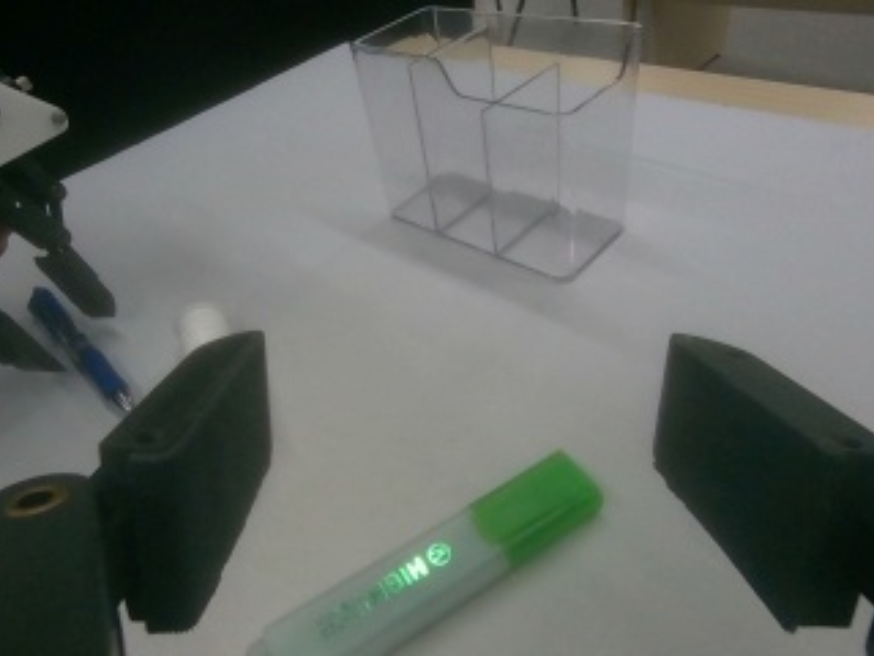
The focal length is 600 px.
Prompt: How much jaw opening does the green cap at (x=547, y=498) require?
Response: approx. 23 millimetres

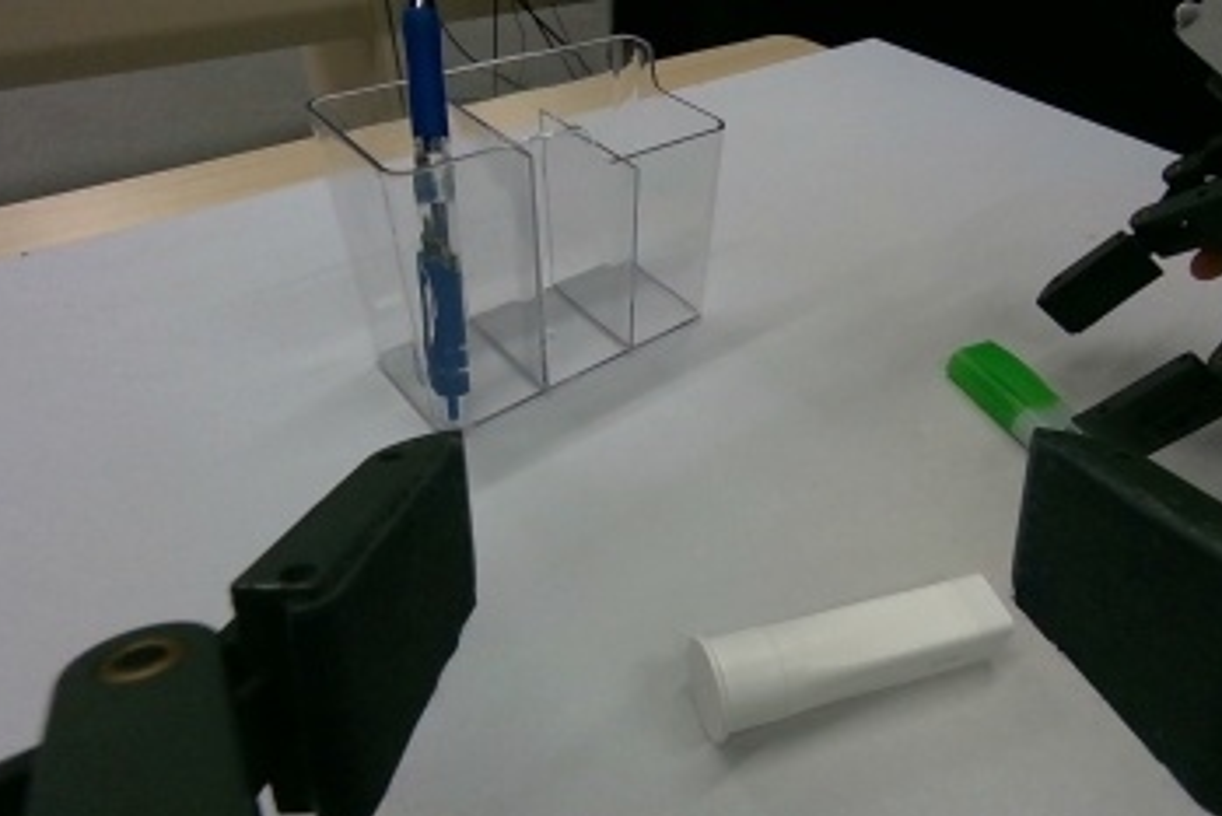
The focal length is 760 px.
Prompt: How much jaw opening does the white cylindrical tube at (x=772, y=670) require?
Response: approx. 22 millimetres

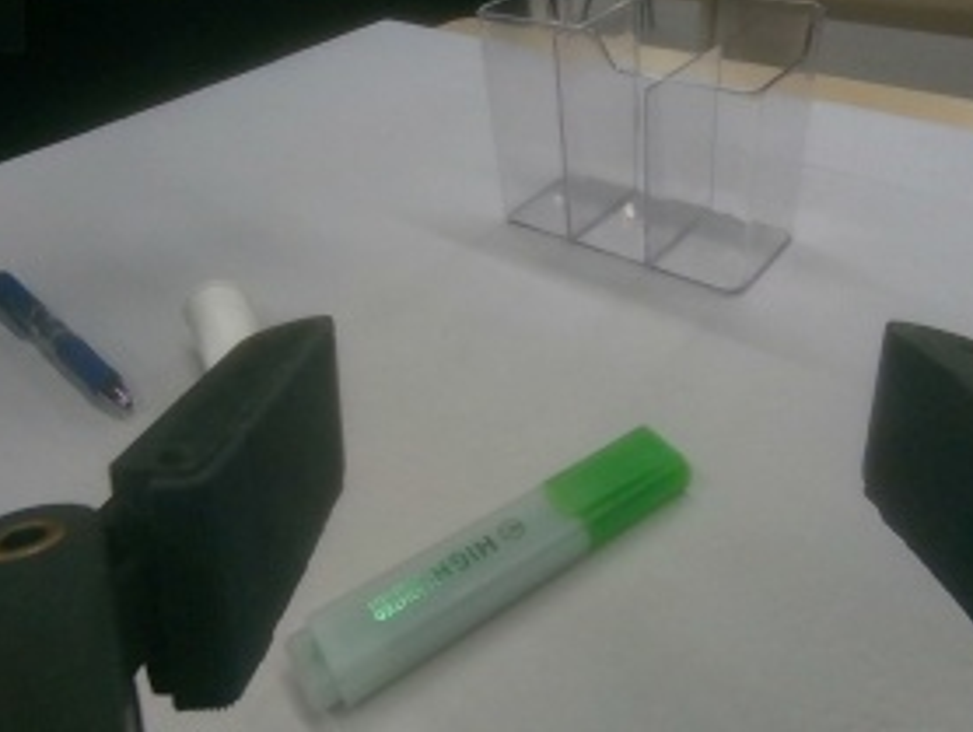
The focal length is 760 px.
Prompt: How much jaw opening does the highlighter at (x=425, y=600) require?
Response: approx. 22 millimetres

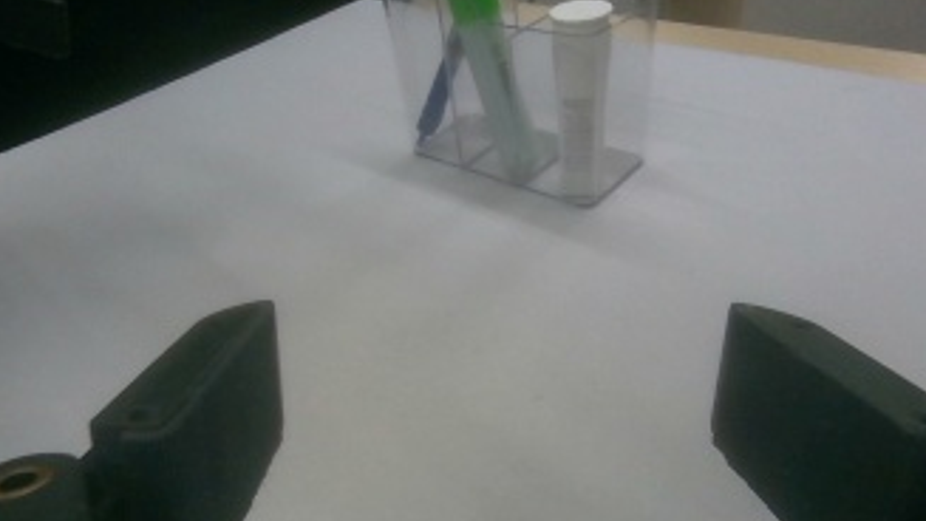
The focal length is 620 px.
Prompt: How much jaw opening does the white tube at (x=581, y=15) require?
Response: approx. 20 millimetres

